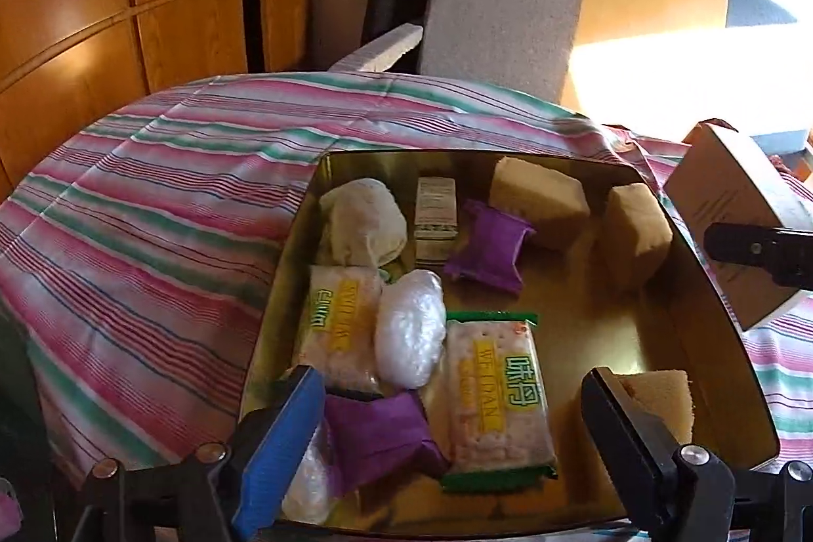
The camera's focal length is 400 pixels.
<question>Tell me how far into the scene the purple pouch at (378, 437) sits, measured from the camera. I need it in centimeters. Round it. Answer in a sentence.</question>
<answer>Relative to the camera, the purple pouch at (378, 437) sits at a depth of 17 centimeters.</answer>
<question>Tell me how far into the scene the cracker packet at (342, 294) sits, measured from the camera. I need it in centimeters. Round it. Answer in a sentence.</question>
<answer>Relative to the camera, the cracker packet at (342, 294) sits at a depth of 24 centimeters.</answer>
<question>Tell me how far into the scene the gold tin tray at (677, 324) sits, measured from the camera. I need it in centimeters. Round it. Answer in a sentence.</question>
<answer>Relative to the camera, the gold tin tray at (677, 324) sits at a depth of 27 centimeters.</answer>
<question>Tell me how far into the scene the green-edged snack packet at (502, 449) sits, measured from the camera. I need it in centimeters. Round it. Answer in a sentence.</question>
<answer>Relative to the camera, the green-edged snack packet at (502, 449) sits at a depth of 18 centimeters.</answer>
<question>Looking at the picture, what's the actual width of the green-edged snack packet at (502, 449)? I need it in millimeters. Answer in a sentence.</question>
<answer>From the image, the width of the green-edged snack packet at (502, 449) is estimated at 50 millimeters.</answer>
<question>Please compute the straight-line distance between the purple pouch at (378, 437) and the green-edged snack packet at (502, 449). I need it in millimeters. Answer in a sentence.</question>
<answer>Measured point to point, the purple pouch at (378, 437) and the green-edged snack packet at (502, 449) are 60 millimeters apart.</answer>
